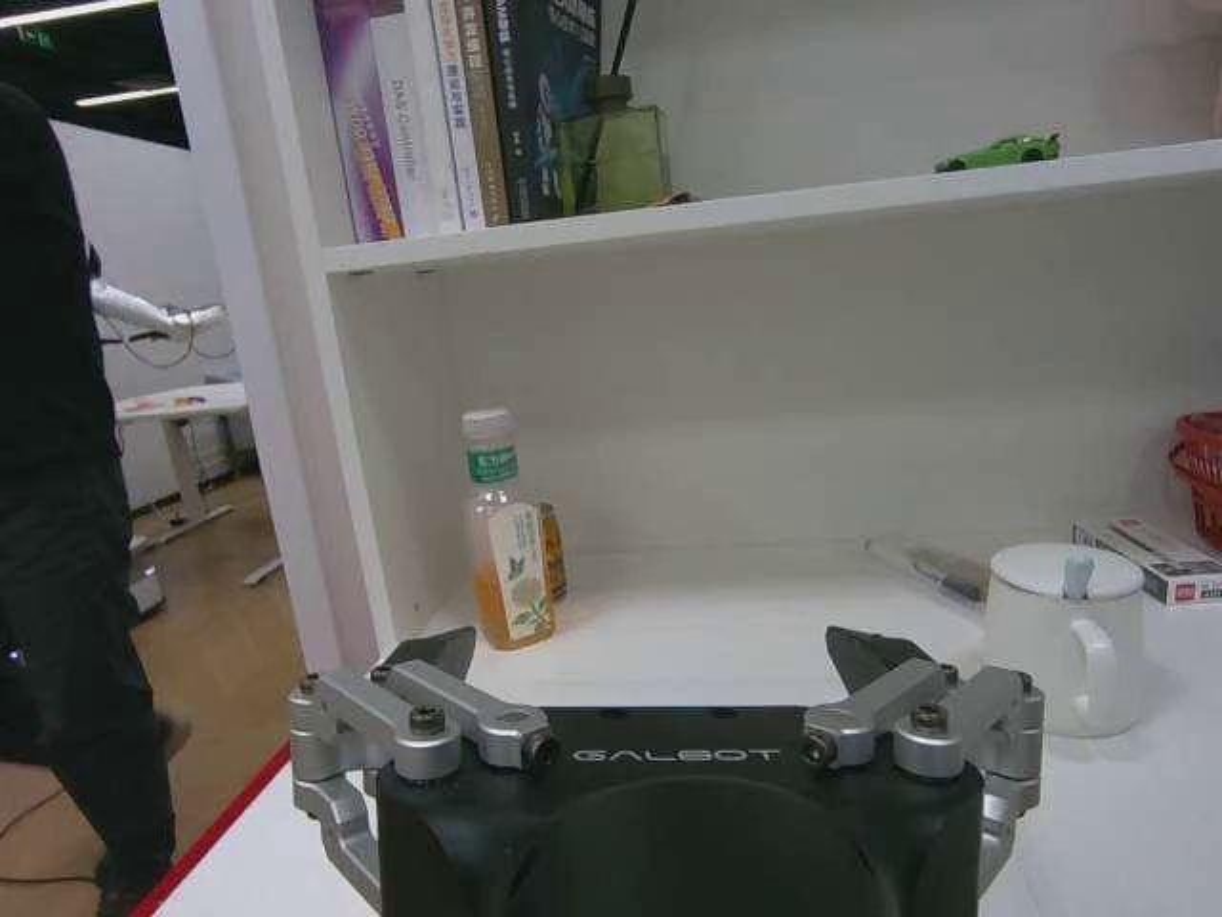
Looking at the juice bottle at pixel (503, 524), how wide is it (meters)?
0.060
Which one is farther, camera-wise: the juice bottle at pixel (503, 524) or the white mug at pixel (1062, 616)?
juice bottle
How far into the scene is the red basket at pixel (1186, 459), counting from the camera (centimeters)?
69.1
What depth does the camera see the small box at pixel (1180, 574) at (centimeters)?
60.3
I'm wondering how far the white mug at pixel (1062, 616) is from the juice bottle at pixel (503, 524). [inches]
15.8
